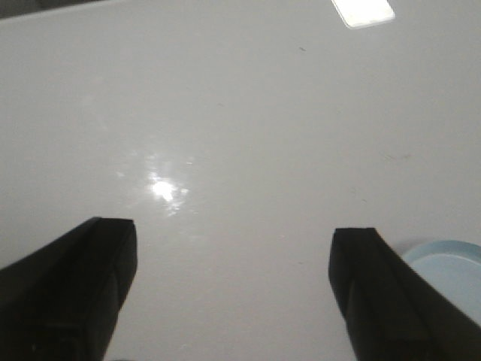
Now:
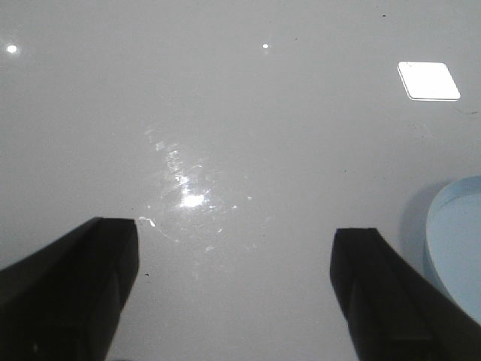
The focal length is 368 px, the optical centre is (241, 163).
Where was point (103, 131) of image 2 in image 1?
hidden
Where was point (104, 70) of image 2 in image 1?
[12, 205]
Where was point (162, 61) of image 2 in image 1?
[73, 173]
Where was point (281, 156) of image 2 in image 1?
[222, 262]
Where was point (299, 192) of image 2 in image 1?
[247, 301]
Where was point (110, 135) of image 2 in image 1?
hidden
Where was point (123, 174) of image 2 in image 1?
hidden
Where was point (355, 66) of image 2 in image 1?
[274, 124]
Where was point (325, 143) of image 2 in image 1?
[261, 232]
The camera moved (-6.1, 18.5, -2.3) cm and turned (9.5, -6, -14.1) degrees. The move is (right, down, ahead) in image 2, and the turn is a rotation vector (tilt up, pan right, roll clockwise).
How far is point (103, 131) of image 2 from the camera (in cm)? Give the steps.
Match in image 1: hidden, so can't triangulate
Depth by eye ≈ 42.8 cm
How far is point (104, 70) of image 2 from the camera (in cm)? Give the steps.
Match in image 1: (12, 205)
Lens distortion: small
With the camera's turn undone = (12, 205) rotated by (-9.5, 6, 14.1) degrees = (48, 212)
Shift in y = 212 - 70 = 142 px
Pixels from centre = 212 - 163 = 49 px
Depth = (focal length * move down - pixels from centre * move ahead) / shift = (368 * 18.5 - 49 * (-2.3)) / 142 = (6808 - (-112.7)) / 142 = 6920.7 / 142 = 48.7 cm
